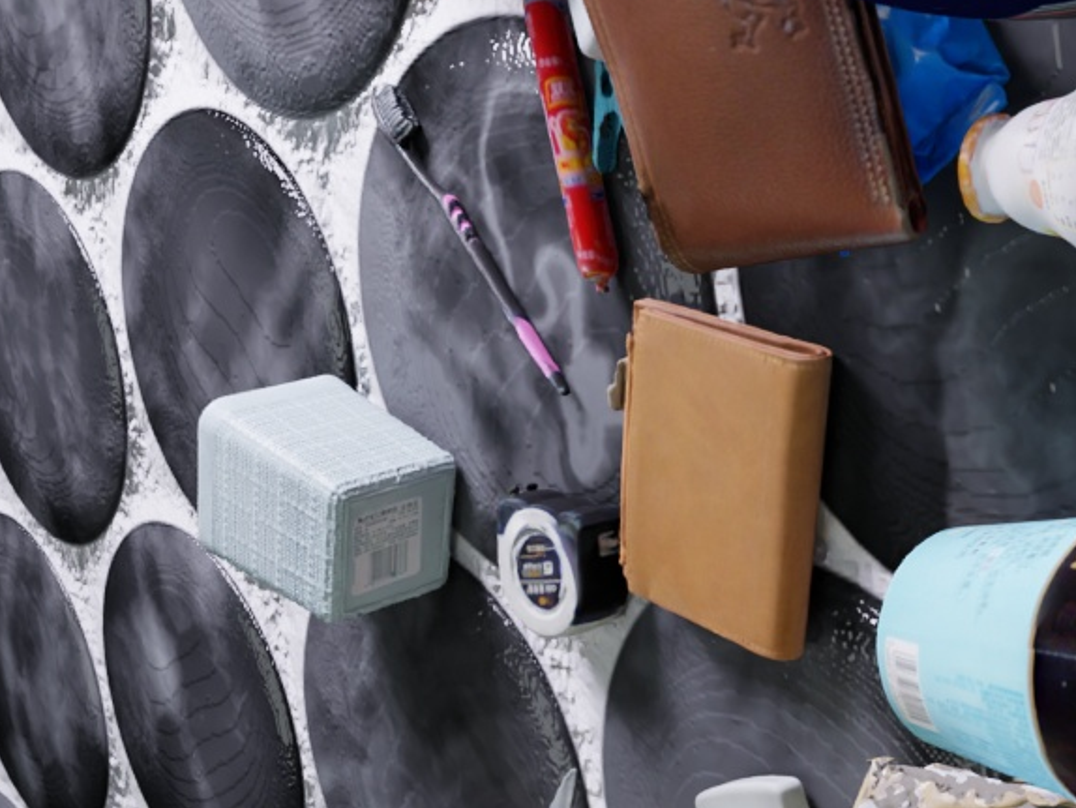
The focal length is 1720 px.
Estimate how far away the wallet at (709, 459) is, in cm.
71.5
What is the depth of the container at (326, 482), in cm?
89.0
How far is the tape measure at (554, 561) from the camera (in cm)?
80.2
